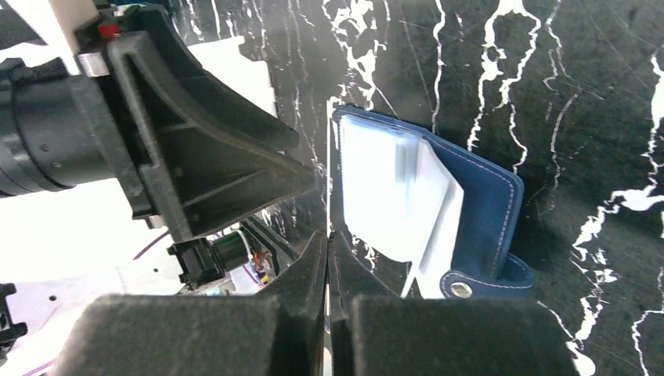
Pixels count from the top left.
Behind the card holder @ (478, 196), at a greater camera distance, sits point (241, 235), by 0.413 m.
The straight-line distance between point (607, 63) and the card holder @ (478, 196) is 0.084 m.
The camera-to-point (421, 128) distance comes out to 0.205 m.
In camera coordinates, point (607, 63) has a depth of 0.125 m.
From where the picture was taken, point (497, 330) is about 0.031 m away.
